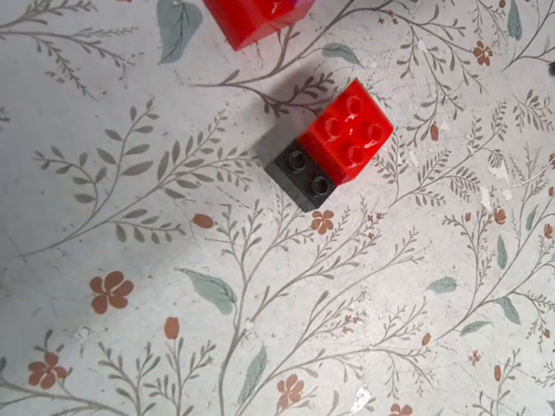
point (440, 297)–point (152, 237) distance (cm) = 17.2
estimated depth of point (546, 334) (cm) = 27.2
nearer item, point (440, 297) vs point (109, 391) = point (109, 391)
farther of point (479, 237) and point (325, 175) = point (479, 237)
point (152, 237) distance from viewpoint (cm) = 20.7
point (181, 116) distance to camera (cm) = 21.7
